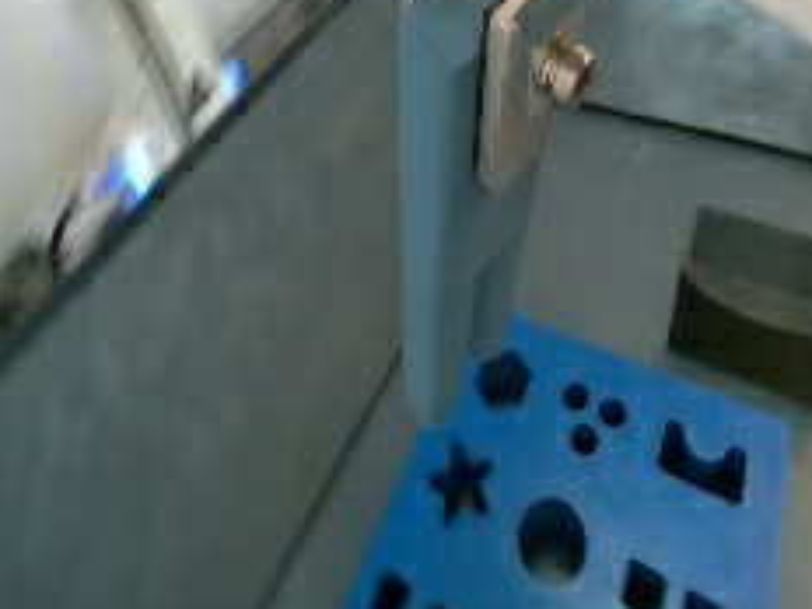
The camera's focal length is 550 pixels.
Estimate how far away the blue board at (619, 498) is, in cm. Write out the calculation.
Actual size ≈ 24.6 cm
Edge pixels: (393, 498), (782, 498)
Size in pixels = 782 − 393 = 389 px
Distance from the camera = focal length × actual size / size in pixels = 550 × 24.6 / 389 = 34.8 cm
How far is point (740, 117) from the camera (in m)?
0.576
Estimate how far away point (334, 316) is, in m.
0.470
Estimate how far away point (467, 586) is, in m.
0.337
